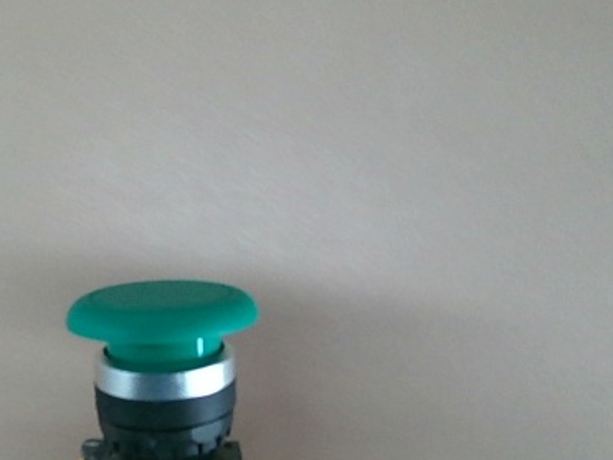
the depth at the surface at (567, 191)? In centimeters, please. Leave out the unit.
31.7
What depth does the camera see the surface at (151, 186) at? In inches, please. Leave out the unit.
11.6
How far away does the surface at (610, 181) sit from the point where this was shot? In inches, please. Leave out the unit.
12.6
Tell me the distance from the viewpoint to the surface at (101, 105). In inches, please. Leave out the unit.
11.6
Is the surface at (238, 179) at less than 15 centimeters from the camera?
no
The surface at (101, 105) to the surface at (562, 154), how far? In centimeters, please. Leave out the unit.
21.4
